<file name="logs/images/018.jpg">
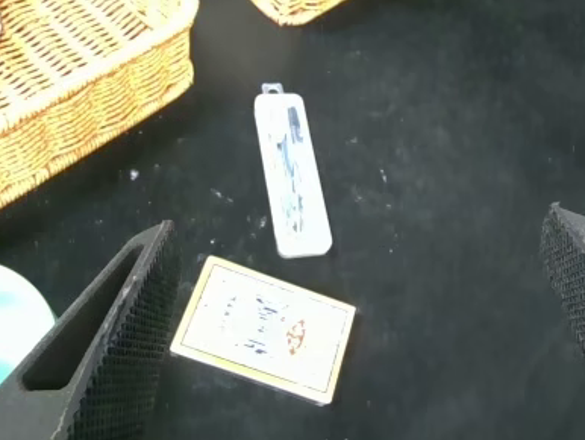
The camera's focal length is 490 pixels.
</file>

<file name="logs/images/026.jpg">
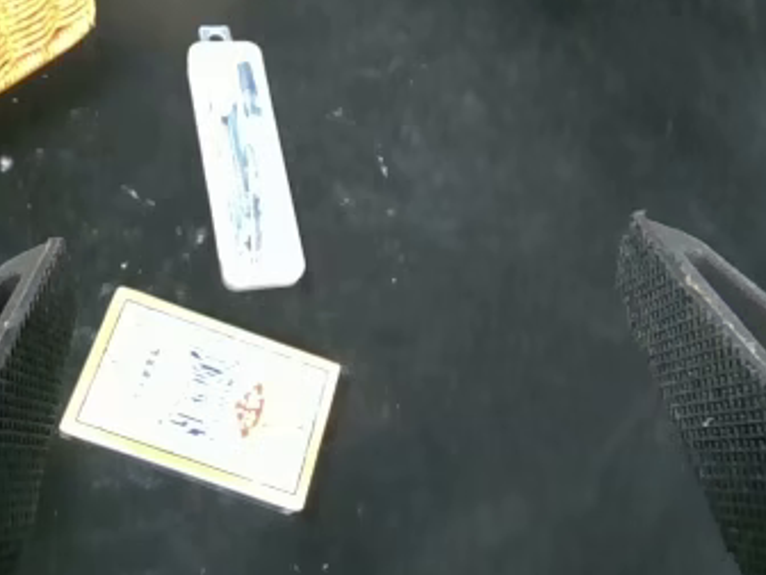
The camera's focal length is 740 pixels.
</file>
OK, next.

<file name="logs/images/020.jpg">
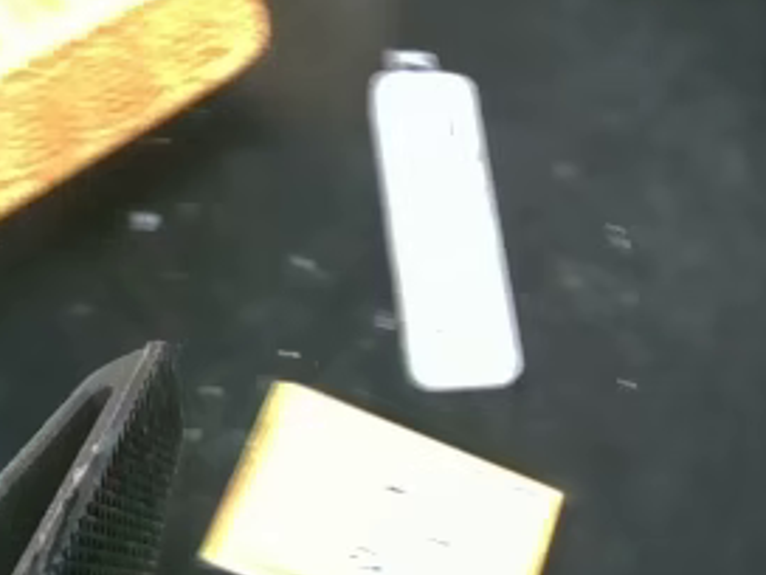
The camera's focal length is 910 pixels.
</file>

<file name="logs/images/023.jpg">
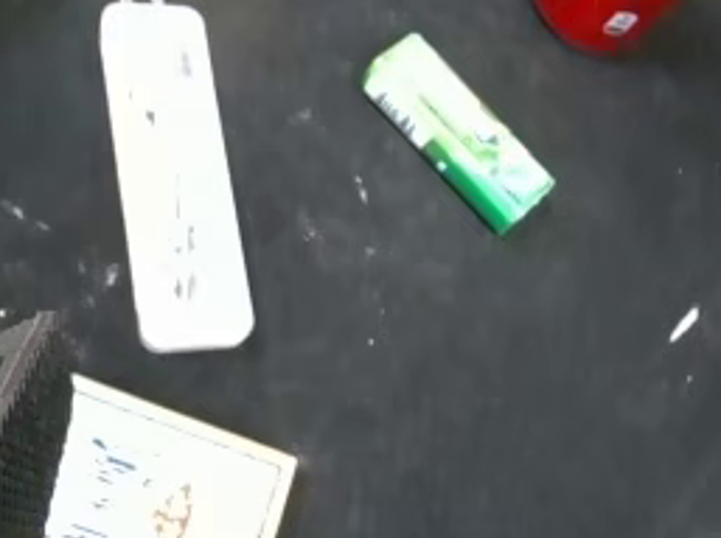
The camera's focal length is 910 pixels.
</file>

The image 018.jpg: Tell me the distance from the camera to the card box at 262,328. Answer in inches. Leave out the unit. 11
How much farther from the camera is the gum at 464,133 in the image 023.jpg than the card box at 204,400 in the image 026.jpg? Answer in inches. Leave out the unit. 2
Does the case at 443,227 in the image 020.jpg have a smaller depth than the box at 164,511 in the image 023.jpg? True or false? False
